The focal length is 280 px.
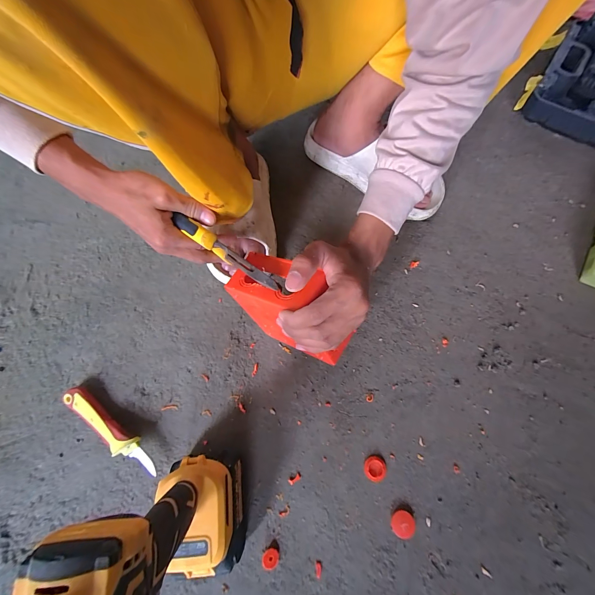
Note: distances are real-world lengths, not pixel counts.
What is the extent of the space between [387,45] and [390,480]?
0.542 metres

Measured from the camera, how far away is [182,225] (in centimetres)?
31.1

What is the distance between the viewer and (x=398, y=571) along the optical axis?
321 millimetres

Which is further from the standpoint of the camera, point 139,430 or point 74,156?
point 139,430

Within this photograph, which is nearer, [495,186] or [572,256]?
[572,256]

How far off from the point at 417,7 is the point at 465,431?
1.536 ft

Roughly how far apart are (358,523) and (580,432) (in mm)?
309

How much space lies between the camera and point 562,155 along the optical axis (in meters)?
0.529

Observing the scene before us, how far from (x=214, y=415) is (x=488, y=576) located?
1.204 ft

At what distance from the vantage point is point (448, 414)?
38.0 cm

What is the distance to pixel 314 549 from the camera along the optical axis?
13.15 inches

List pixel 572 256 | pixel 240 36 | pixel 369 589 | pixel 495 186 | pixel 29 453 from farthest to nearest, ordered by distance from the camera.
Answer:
pixel 495 186, pixel 572 256, pixel 29 453, pixel 369 589, pixel 240 36

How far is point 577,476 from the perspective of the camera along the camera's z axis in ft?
1.131

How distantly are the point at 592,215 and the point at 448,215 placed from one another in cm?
24.6

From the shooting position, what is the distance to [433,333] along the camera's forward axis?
419mm

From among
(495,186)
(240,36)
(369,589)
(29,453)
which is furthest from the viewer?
(495,186)

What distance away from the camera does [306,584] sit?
1.058ft

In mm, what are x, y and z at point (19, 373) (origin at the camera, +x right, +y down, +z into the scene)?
(-417, 114, 422)

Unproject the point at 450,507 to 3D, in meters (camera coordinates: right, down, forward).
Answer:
(0.186, 0.254, 0.341)

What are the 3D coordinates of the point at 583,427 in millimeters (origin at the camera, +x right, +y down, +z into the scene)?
(372, 170, 367)

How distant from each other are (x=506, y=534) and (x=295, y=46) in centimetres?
59.8

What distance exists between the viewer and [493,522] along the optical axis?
334mm

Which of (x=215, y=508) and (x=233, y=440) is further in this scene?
(x=233, y=440)
